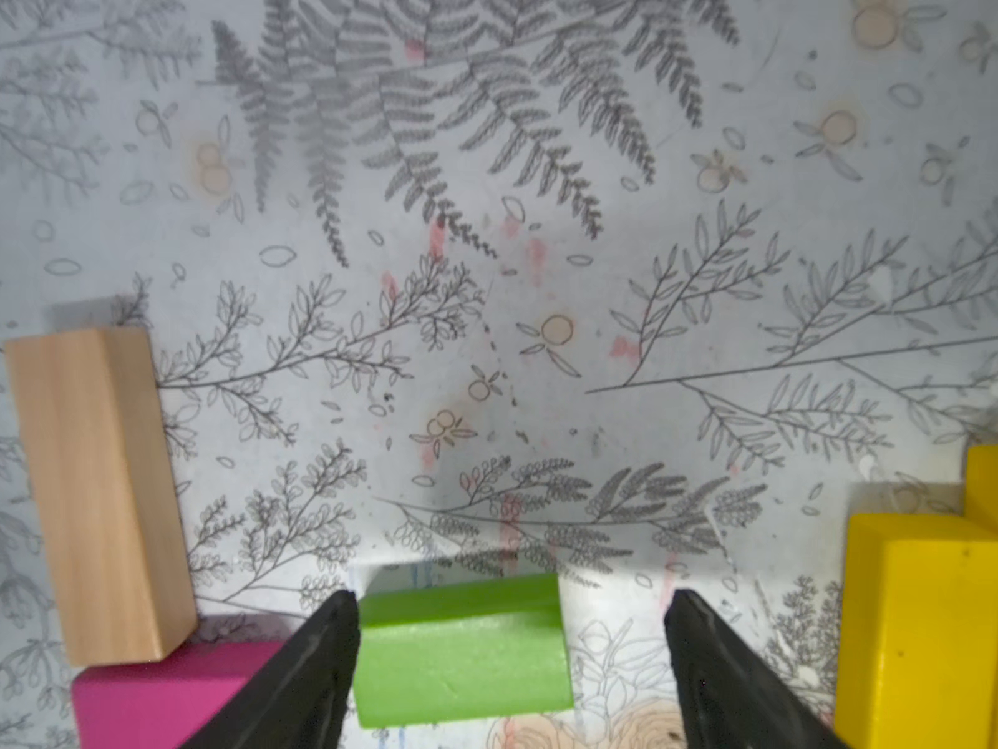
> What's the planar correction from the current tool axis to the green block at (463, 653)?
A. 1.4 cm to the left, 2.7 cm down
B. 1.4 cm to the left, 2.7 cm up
A
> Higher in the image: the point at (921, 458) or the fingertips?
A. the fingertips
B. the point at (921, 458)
B
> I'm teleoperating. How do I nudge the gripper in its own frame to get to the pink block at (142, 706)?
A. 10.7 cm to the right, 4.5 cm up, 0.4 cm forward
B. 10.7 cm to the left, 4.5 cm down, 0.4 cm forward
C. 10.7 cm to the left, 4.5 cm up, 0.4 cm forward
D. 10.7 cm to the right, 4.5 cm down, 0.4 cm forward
B
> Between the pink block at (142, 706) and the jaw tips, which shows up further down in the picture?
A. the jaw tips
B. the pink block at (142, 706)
B
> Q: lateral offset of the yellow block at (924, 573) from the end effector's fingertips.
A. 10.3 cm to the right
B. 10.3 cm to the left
A
